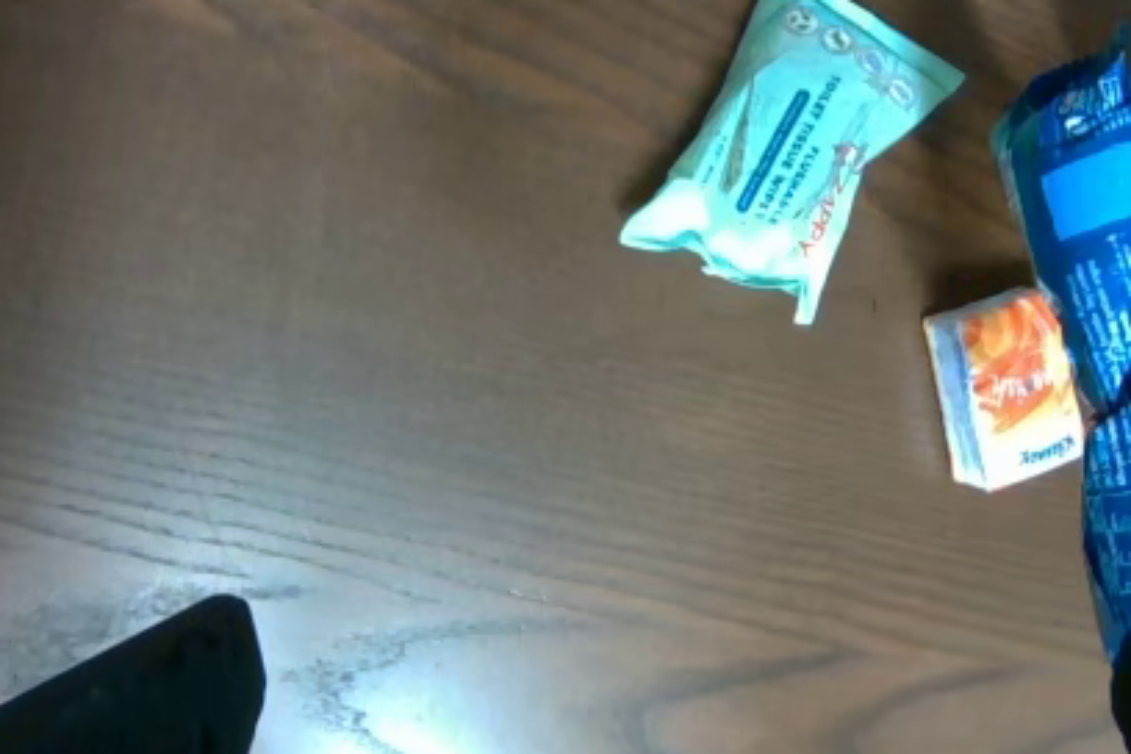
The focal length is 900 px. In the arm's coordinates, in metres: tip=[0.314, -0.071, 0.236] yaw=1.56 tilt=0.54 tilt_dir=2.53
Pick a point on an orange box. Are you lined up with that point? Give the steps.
Orange box: at (1004, 383)
Going straight down, the gripper lands at: (463, 412)
Gap right in the image: about 0.210 m
Gap up in the image: about 0.010 m
Image right, in the arm's axes = (cos(yaw), sin(yaw)) = (cos(1.56), sin(1.56)) = (0.011, 1.000)
Image up, in the arm's axes = (-sin(yaw), cos(yaw)) = (-1.000, 0.011)
Move = gap right * image right + gap up * image up = 0.210 * (0.011, 1.000) + 0.010 * (-1.000, 0.011) = (-0.008, 0.210) m
Target = tip + move = (0.314, -0.071) + (-0.008, 0.210) = (0.306, 0.139) m
Length of the move = sqrt((-0.008)^2 + 0.210^2) = 0.210 m
Lined up (within 0.02 m)? 0.210 >= 0.02, so no
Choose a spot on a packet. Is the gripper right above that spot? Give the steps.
Packet: at (833, 81)
Going straight down, the gripper lands at: (463, 412)
Gap right in the image: about 0.125 m
Gap up in the image: about 0.121 m
Image right, in the arm's axes = (cos(yaw), sin(yaw)) = (cos(1.56), sin(1.56)) = (0.011, 1.000)
Image up, in the arm's axes = (-sin(yaw), cos(yaw)) = (-1.000, 0.011)
Move = gap right * image right + gap up * image up = 0.125 * (0.011, 1.000) + 0.121 * (-1.000, 0.011) = (-0.120, 0.126) m
Target = tip + move = (0.314, -0.071) + (-0.120, 0.126) = (0.194, 0.055) m
Length of the move = sqrt((-0.120)^2 + 0.126^2) = 0.174 m
Lined up (within 0.02 m)? 0.174 >= 0.02, so no
